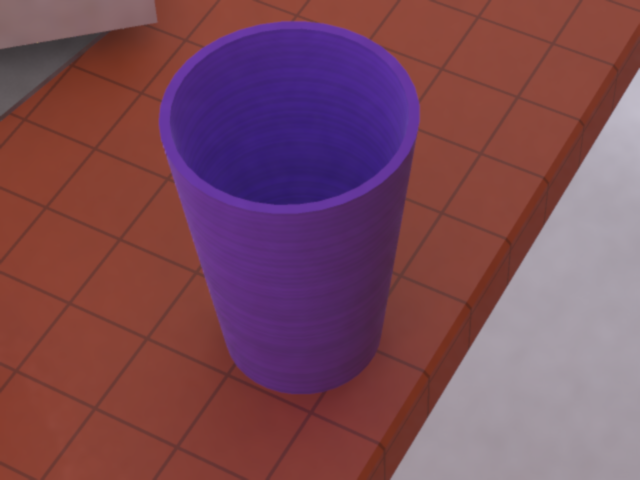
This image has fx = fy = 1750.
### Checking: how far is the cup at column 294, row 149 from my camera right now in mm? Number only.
537

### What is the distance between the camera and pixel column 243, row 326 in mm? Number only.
521

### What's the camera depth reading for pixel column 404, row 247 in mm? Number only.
582

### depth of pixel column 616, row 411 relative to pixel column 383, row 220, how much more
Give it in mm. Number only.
1064

